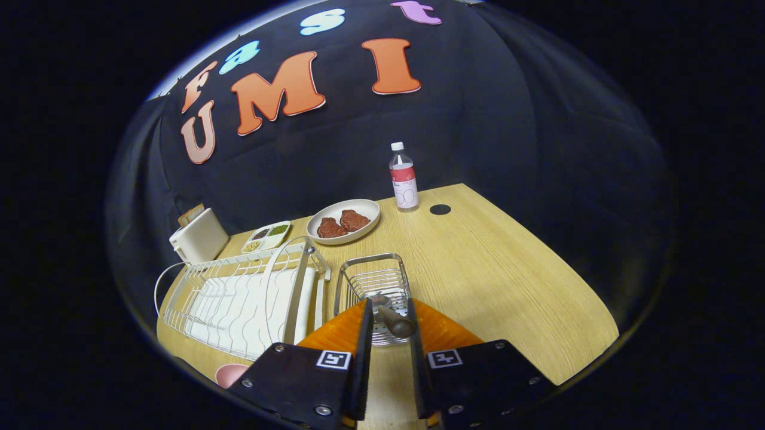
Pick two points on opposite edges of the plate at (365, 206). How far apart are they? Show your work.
Real size ≈ 19.3 cm
Edge pixels: (307, 232), (379, 212)
Size in pixels = √((379 − 307)² + (232 − 212)²) = 75 px
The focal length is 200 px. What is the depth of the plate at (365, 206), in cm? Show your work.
Depth = focal length × real size / size in pixels = 200 × 19.3 / 75 = 51.5 cm
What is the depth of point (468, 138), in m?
0.54
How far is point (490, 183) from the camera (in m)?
0.64
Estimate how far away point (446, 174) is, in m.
0.62
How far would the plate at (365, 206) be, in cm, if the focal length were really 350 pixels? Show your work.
Depth = focal length × real size / size in pixels = 350 × 19.3 / 75 = 90.1 cm
